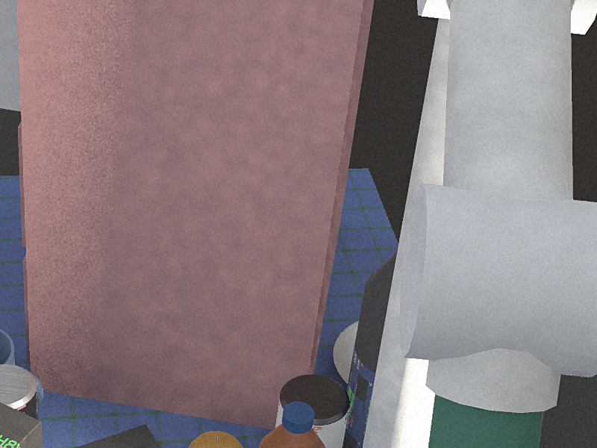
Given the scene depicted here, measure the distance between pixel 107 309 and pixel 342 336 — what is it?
0.32 meters

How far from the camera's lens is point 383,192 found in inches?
119.04

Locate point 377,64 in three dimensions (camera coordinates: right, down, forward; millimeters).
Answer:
(226, -452, 3530)

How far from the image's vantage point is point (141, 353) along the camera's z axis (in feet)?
4.47

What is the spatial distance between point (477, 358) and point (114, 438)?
728 mm

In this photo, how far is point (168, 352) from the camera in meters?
1.36

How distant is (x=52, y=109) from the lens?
3.903 feet

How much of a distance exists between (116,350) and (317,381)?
227 mm

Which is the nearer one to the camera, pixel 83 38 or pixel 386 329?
pixel 386 329

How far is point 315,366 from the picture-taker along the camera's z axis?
1493 millimetres

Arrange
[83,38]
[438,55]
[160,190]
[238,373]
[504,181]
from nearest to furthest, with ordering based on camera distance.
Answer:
[504,181] → [438,55] → [83,38] → [160,190] → [238,373]

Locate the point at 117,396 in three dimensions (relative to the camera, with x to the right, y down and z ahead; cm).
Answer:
(-20.4, 19.4, 140.5)

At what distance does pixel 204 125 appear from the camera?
117.7 centimetres

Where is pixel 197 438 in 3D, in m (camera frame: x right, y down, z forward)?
(-0.107, 0.227, 1.313)

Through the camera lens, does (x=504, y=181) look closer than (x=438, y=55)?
Yes

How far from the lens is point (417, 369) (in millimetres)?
1014

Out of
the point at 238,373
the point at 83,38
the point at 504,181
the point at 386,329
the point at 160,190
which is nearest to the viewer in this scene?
the point at 504,181

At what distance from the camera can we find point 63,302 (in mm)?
1332

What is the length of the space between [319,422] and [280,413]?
0.155 ft

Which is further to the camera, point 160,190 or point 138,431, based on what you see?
point 138,431

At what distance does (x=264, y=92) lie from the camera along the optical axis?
1.15 meters

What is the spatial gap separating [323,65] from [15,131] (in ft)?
6.83

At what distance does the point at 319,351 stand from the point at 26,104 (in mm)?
511
